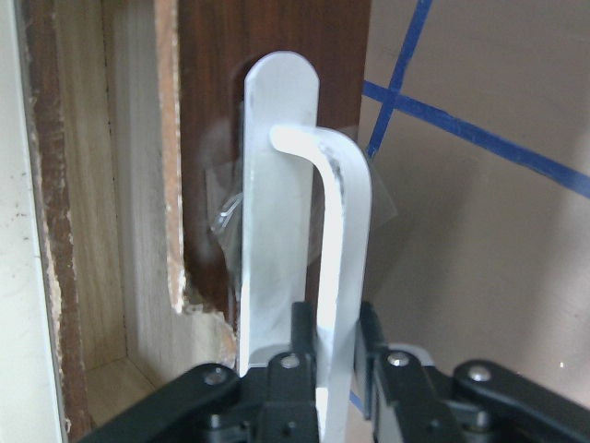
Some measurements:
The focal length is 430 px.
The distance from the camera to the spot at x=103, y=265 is 40 cm.
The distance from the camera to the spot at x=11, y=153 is 18 cm.
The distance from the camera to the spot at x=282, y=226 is 14 cm.
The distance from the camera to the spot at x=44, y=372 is 21 cm.
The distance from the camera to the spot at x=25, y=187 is 19 cm.
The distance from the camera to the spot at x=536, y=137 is 23 cm.
